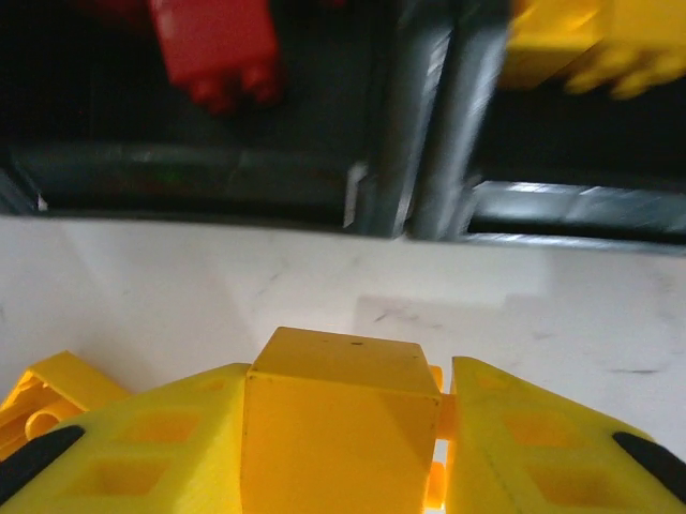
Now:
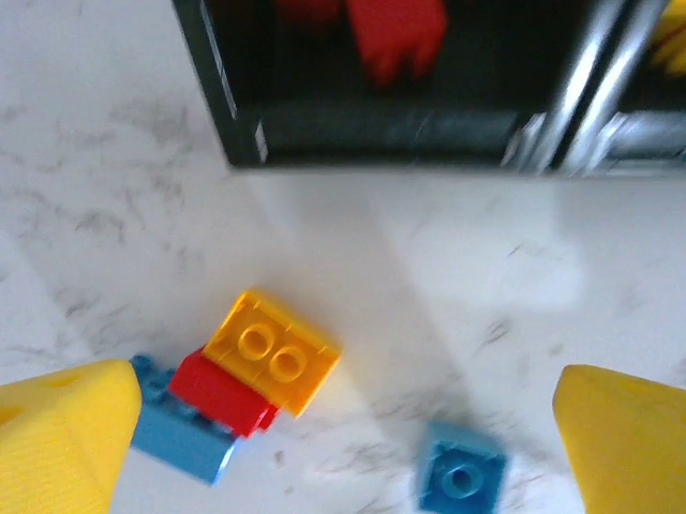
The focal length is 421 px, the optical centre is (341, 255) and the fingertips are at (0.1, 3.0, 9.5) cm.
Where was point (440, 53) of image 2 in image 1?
[286, 74]
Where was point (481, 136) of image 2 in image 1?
[311, 188]
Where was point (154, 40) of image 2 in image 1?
out of view
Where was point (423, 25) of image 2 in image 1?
[245, 48]
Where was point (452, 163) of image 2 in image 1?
[284, 218]
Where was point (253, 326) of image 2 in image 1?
[44, 408]
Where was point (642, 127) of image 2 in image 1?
[512, 189]
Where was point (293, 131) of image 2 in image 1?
[66, 176]
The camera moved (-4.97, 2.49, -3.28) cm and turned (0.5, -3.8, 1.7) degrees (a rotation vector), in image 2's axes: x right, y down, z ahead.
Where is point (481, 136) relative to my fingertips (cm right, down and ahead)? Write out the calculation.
Same point in image 1: (311, 188)
Lens distortion: small
With the camera's turn undone = (311, 188) rotated by (-0.5, 3.8, -1.7) degrees = (337, 192)
Parallax in x = 337 − 481 = -144 px
Pixels from centre = 337 − 341 = -4 px
Depth = (focal length × move right − pixels from centre × move ahead) / parallax = (421 × (-4.97) − (-4) × (-3.28)) / (-144) = (-2092.37 − 13.12) / (-144) = -2105.49 / (-144) = 14.6 cm
Right of the camera = (x − centre x) × depth / focal length = (481 − 341) × 14.6 / 421 = 4.9 cm
Down from the camera = (y − centre y) × depth / focal length = (136 − 255) × 14.6 / 421 = -4.1 cm
Offset = (right, down, depth) − fingertips = (4.9, -4.1, 14.6) − (0.1, 3.0, 9.5) = (4.8, -7.1, 5.1) cm
Between the fingers? no
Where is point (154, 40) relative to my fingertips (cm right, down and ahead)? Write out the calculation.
Same point in image 1: out of view, so can't triangulate
Depth ≈ 19.3 cm
Right of the camera ≈ -8.7 cm
Down from the camera ≈ -10.0 cm
Offset = (right, down, depth) − fingertips = (-8.7, -10.0, 19.3) − (0.1, 3.0, 9.5) = (-8.8, -13.0, 9.8) cm
Between the fingers? no
